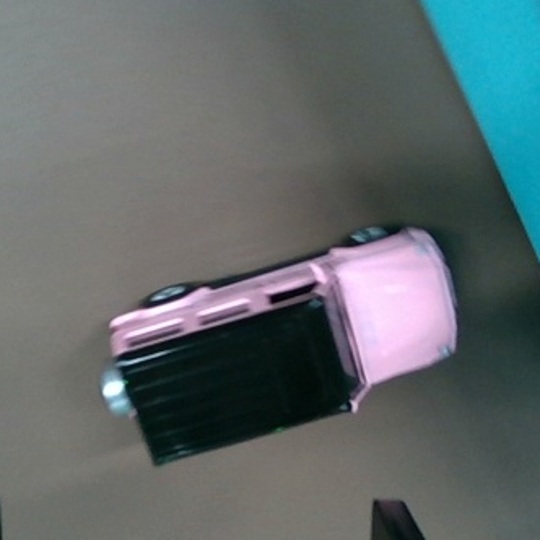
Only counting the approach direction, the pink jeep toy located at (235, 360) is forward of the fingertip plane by 5.0 cm.
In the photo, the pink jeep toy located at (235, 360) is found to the right of the gripper.
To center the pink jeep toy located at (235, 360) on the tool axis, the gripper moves 1.2 cm to the right and 2.8 cm up.
